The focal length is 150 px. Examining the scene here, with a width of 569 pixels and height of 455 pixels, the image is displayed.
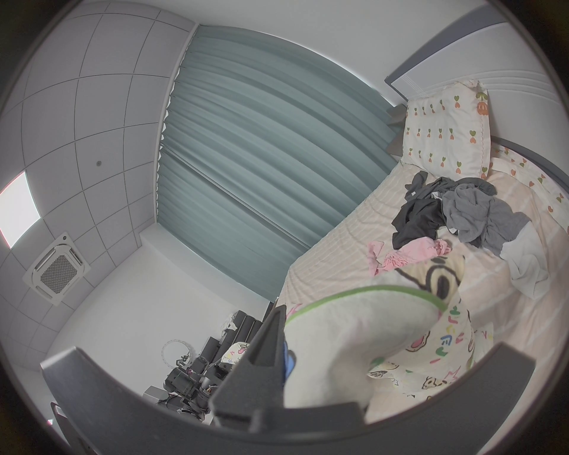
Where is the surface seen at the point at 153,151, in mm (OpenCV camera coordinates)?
(-1899, -1110, 1655)

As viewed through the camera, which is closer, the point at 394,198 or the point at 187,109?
the point at 394,198

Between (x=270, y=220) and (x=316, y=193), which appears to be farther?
(x=270, y=220)

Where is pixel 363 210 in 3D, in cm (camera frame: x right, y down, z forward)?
(59.6, -12.8, 106.7)

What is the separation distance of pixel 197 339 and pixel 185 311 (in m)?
0.52

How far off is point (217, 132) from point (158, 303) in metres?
2.83

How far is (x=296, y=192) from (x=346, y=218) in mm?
579

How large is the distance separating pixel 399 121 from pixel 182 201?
278.2 centimetres

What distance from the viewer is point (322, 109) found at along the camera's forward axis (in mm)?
1111

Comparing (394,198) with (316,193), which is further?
(316,193)

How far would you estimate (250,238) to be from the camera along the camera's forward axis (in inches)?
81.25

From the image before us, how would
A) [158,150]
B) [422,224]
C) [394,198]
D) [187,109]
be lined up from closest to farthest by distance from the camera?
1. [422,224]
2. [394,198]
3. [187,109]
4. [158,150]

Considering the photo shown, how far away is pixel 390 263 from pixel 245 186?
1.56 meters

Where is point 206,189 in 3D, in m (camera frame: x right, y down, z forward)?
(-1.016, -0.505, 1.839)

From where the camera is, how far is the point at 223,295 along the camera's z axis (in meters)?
2.49

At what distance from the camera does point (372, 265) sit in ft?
2.14

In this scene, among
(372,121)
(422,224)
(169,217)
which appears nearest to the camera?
(422,224)

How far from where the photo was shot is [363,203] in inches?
44.38

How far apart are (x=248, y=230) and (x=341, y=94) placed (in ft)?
5.94

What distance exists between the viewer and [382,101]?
92.5 centimetres

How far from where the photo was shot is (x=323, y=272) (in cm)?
108.3

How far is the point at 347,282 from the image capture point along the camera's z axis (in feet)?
2.53

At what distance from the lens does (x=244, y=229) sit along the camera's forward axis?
6.586 ft
